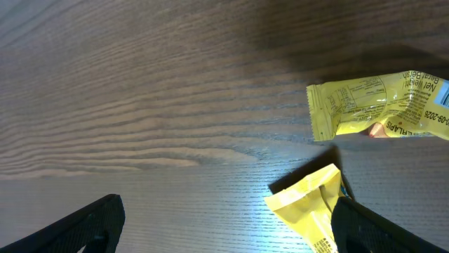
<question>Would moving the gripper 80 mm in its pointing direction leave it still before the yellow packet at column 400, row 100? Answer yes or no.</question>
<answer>no</answer>
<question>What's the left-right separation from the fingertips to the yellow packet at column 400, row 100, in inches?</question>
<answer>right: 4.3 in</answer>
